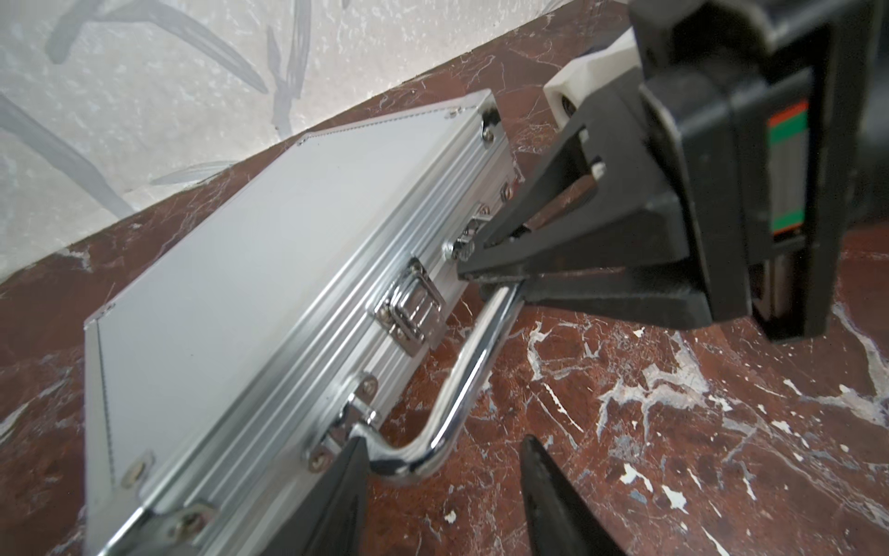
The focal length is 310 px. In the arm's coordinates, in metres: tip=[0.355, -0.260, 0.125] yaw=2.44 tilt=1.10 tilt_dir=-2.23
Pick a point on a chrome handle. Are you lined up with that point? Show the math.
Chrome handle: pixel (480, 366)
Going straight down, the gripper lands at: (442, 452)
Offset right in the image ≈ 0.013 m
Offset up in the image ≈ 0.024 m
Image right, in the arm's axes = (cos(yaw), sin(yaw)) = (cos(2.44), sin(2.44)) = (-0.764, 0.645)
Image up, in the arm's axes = (-sin(yaw), cos(yaw)) = (-0.645, -0.764)
Move = offset right × image right + offset up × image up = 0.013 × (-0.764, 0.645) + 0.024 × (-0.645, -0.764) = (-0.025, -0.010) m
Goal = tip + move = (0.355, -0.260) + (-0.025, -0.010) = (0.330, -0.270) m
Distance to move = √((-0.025)² + (-0.010)²) = 0.027 m
Lined up (within 0.02 m)? 0.027 ≥ 0.02, so no
